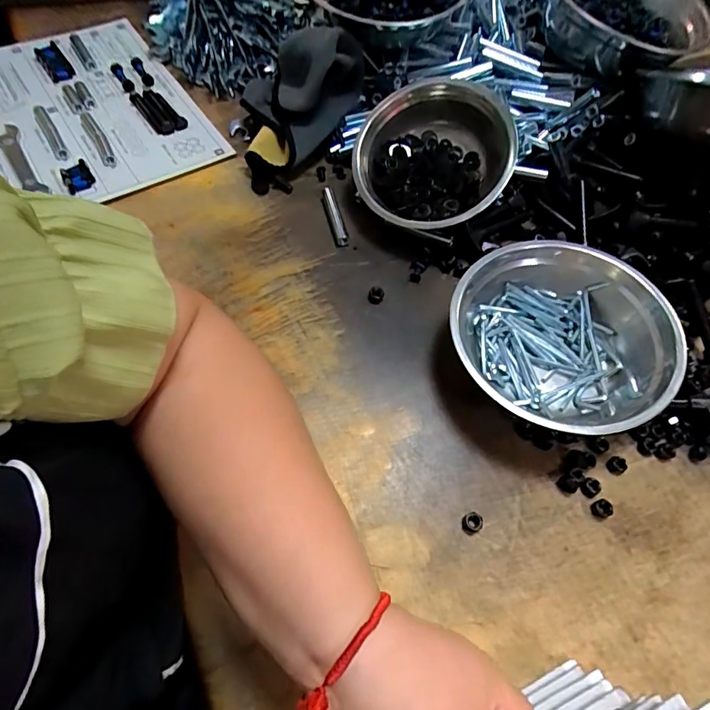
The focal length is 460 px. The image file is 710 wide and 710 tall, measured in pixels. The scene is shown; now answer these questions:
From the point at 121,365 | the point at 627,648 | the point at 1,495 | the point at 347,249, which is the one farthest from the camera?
the point at 347,249

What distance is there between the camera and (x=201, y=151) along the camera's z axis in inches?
24.49

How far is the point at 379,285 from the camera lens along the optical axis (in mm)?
537

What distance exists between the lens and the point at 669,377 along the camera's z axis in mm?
405

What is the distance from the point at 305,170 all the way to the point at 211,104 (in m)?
0.199

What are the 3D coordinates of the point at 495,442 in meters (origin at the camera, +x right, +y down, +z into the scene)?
(0.140, 0.087, 0.461)

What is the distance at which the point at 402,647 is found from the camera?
207 mm

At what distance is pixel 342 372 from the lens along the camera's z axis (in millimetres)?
485

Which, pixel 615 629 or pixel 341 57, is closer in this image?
pixel 615 629

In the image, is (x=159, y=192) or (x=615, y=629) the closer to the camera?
(x=615, y=629)

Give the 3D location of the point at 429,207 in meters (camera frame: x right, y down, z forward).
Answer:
(0.090, -0.179, 0.559)

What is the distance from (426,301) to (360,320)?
0.079 meters

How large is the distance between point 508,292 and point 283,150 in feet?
1.177

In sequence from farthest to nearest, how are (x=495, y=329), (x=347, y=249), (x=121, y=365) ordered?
1. (x=347, y=249)
2. (x=495, y=329)
3. (x=121, y=365)

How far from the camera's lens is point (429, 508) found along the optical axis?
0.424 m

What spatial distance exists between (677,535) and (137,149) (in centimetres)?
75.9

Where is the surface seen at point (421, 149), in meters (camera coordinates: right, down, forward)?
(0.084, -0.263, 0.590)

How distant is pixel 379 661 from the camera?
0.201 meters

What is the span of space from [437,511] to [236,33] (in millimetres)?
717

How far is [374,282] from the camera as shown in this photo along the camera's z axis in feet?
1.776

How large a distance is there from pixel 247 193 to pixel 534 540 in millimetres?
517

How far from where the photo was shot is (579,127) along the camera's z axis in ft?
1.941
